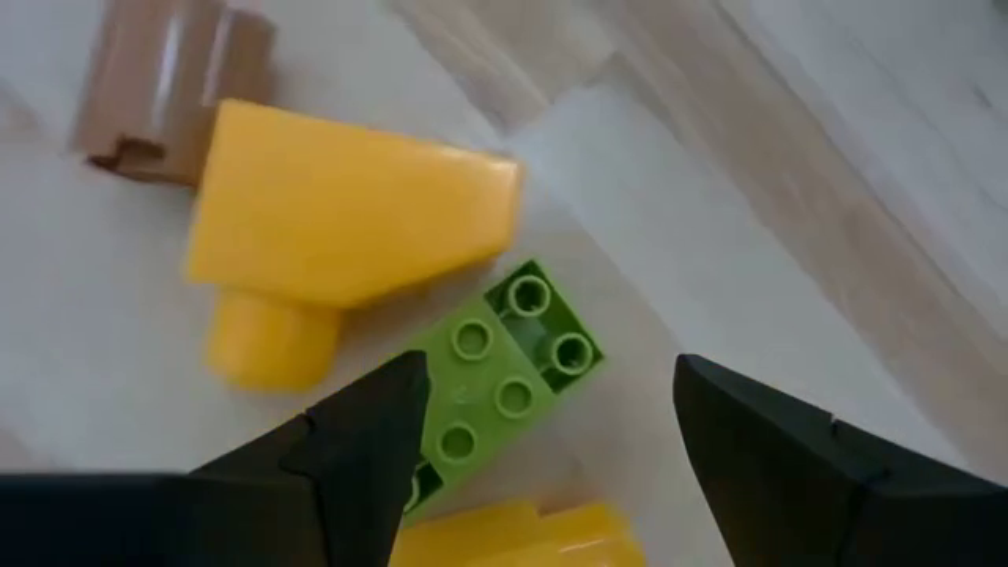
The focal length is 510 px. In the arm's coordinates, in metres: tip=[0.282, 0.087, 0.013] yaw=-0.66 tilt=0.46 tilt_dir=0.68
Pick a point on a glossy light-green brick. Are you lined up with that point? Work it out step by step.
Glossy light-green brick: pixel (496, 378)
Spot straight below the gripper: (548, 369)
Offset right in the picture: about -0.012 m
Offset up in the picture: about -0.001 m
Picture right, in the arm's axes = (cos(yaw), sin(yaw)) = (cos(-0.66), sin(-0.66)) = (0.790, -0.613)
Picture up, in the arm's axes = (-sin(yaw), cos(yaw)) = (0.613, 0.790)
Move = offset right * picture right + offset up * picture up = -0.012 * (0.790, -0.613) + (-0.001) * (0.613, 0.790) = (-0.010, 0.007) m
Goal = tip + move = (0.282, 0.087) + (-0.010, 0.007) = (0.272, 0.094) m
Length of the move = sqrt((-0.010)^2 + 0.007^2) = 0.012 m
Lined up (within 0.02 m)? 0.012 < 0.02, so yes
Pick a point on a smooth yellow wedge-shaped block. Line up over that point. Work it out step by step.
Smooth yellow wedge-shaped block: pixel (339, 213)
Spot straight below the gripper: (548, 369)
Offset right in the picture: about -0.044 m
Offset up in the picture: about 0.033 m
Picture right, in the arm's axes = (cos(yaw), sin(yaw)) = (cos(-0.66), sin(-0.66)) = (0.790, -0.613)
Picture up, in the arm's axes = (-sin(yaw), cos(yaw)) = (0.613, 0.790)
Move = offset right * picture right + offset up * picture up = -0.044 * (0.790, -0.613) + 0.033 * (0.613, 0.790) = (-0.015, 0.053) m
Goal = tip + move = (0.282, 0.087) + (-0.015, 0.053) = (0.267, 0.140) m
Length of the move = sqrt((-0.015)^2 + 0.053^2) = 0.055 m
Already lined up (within 0.02 m)? 0.055 >= 0.02, so no
